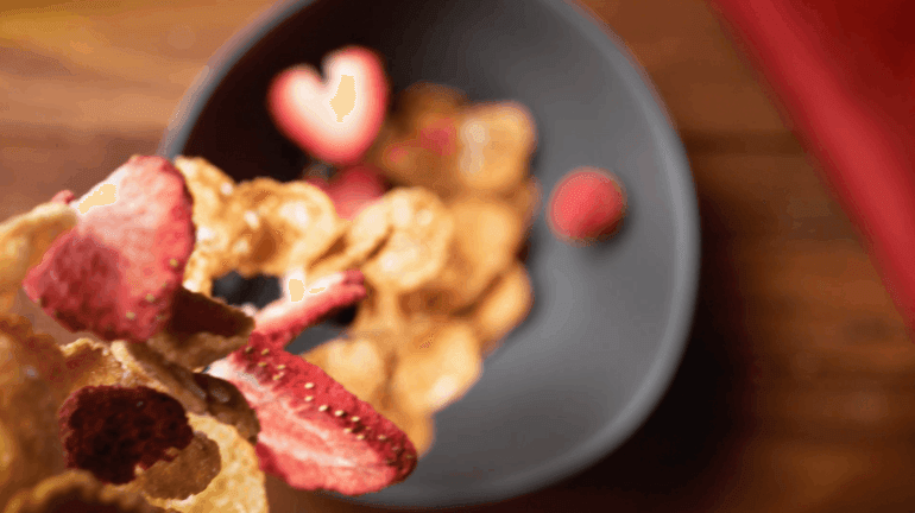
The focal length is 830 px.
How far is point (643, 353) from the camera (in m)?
0.220
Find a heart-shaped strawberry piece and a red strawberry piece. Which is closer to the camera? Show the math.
Heart-shaped strawberry piece: pixel (332, 105), depth ≈ 20.4 cm
Red strawberry piece: pixel (316, 423), depth ≈ 11.2 cm
Comparison: 11.2 < 20.4
Closer: red strawberry piece
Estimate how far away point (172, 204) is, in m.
0.099
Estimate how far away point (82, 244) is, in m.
0.099
